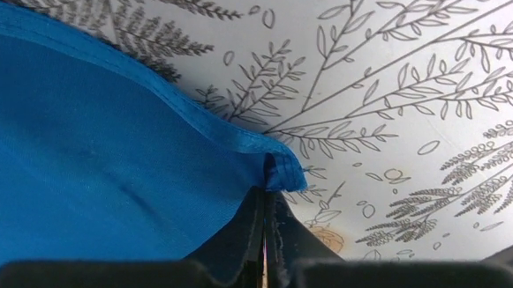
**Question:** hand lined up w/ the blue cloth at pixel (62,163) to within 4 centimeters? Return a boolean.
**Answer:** False

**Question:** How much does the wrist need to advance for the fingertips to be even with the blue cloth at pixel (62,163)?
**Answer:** 6 millimeters forward.

